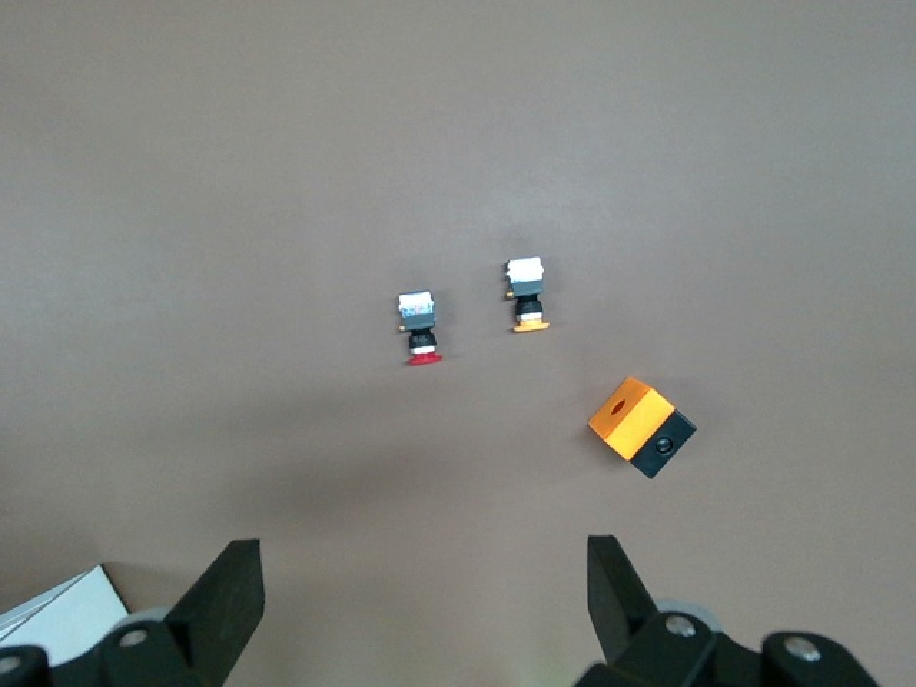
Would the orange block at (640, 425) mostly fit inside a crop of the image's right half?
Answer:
yes
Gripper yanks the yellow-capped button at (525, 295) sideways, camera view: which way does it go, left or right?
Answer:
left
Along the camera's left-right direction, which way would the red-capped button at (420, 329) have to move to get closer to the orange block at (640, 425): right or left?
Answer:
right
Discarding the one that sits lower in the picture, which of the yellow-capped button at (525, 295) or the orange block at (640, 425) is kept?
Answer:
the yellow-capped button
